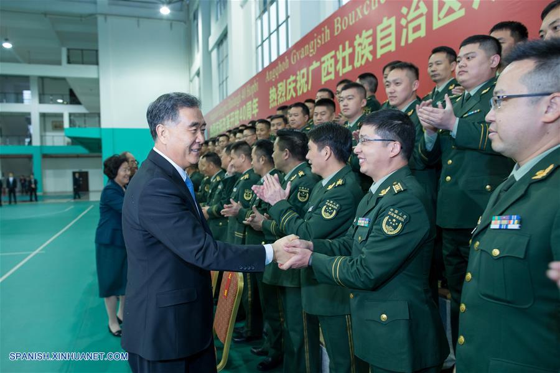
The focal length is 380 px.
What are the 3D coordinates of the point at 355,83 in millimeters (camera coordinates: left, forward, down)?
(-609, 3078, -830)

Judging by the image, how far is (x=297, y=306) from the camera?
2.39 m

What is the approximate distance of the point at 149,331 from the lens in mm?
1389

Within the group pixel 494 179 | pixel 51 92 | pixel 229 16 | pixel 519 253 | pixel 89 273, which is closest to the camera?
pixel 519 253

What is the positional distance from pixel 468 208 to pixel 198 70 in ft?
52.7

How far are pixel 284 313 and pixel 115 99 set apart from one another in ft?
56.5

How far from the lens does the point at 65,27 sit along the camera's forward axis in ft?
57.7

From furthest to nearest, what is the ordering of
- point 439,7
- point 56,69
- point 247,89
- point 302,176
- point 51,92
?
point 51,92 > point 56,69 > point 247,89 > point 439,7 > point 302,176

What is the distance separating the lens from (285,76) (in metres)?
6.28

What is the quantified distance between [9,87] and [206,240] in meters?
28.3

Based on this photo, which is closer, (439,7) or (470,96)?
(470,96)

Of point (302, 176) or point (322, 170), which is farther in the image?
point (302, 176)

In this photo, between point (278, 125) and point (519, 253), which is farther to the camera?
point (278, 125)

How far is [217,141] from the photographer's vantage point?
22.8ft

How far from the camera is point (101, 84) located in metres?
17.0

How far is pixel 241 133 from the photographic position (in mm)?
5680

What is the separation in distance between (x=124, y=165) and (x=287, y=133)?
5.72 feet

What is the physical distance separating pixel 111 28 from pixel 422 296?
1906 centimetres

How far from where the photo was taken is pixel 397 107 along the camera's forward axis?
9.23 ft

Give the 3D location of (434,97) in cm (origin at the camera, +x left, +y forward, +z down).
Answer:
(-116, 288, -67)

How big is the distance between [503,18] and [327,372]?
2639 millimetres

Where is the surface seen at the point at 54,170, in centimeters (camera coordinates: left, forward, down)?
(1415, 2397, -100)

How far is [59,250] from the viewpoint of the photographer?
272 inches
